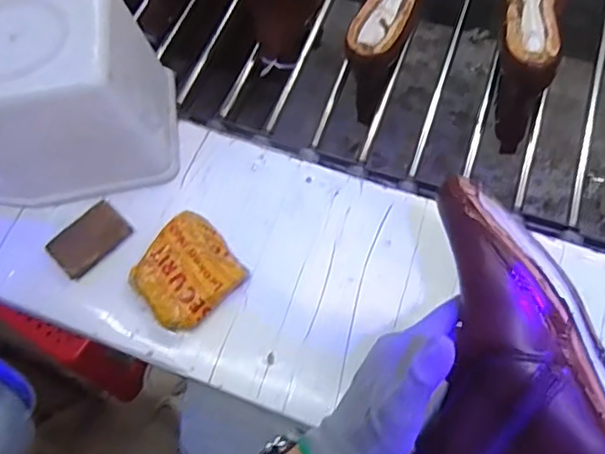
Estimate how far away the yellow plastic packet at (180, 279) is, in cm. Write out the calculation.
Opposite edges: (149, 308), (222, 237)
Actual span ~ 9.6 cm
Apparent span = sqrt((222 - 149)**2 + (308 - 237)**2) = 102 px
Focal length ~ 570 px
Depth = focal length * actual span / apparent span = 570 * 9.6 / 102 = 53.6 cm
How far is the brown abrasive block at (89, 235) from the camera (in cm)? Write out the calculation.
Opposite edges: (58, 266), (120, 214)
Actual span ~ 7.9 cm
Apparent span = sqrt((120 - 58)**2 + (266 - 214)**2) = 81 px
Depth = focal length * actual span / apparent span = 570 * 7.9 / 81 = 55.6 cm
